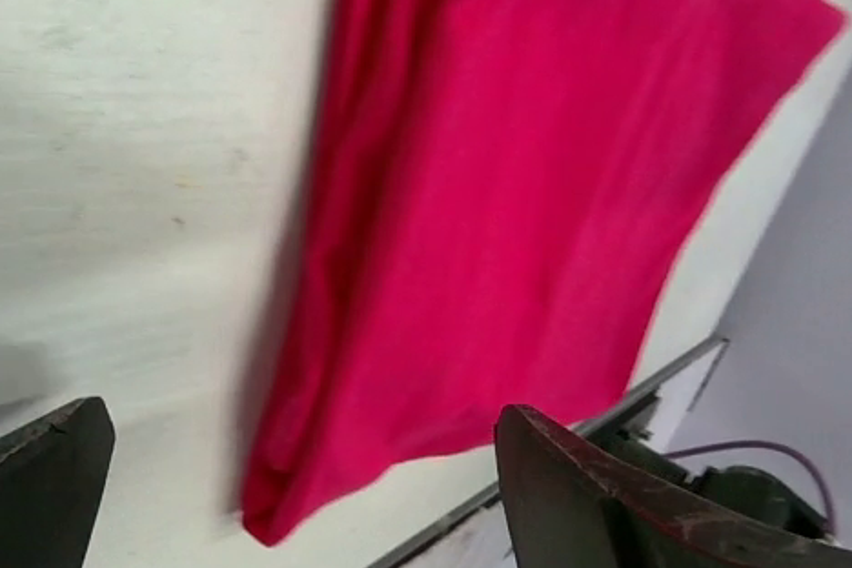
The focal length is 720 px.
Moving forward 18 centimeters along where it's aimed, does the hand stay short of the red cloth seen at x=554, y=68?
no

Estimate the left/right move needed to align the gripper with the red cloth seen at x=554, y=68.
Roughly 0.069 meters to the right for the red cloth seen at x=554, y=68.

